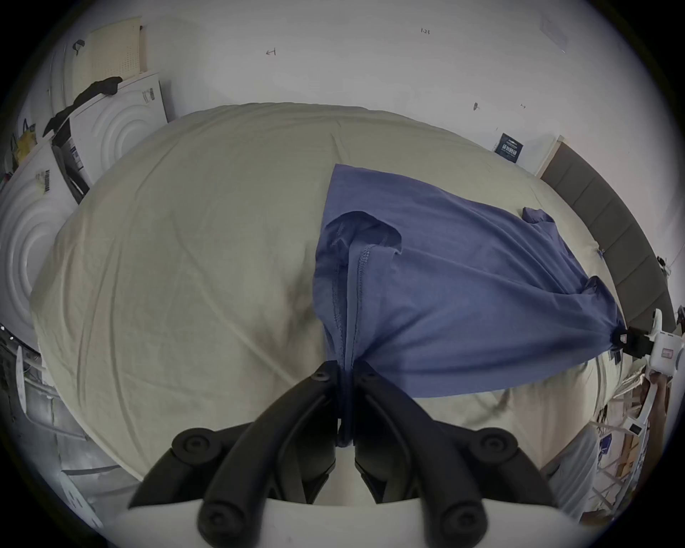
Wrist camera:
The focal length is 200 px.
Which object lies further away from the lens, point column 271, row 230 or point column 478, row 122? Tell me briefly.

Farther: point column 478, row 122

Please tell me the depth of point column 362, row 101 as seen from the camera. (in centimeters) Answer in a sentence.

It's about 70.6 centimetres away.

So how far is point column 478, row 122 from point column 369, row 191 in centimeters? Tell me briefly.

~101.9 centimetres

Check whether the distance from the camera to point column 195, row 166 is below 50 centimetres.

yes

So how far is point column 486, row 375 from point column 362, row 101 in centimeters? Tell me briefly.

roughly 105.4 centimetres

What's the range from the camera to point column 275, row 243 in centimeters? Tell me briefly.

21.3 centimetres.

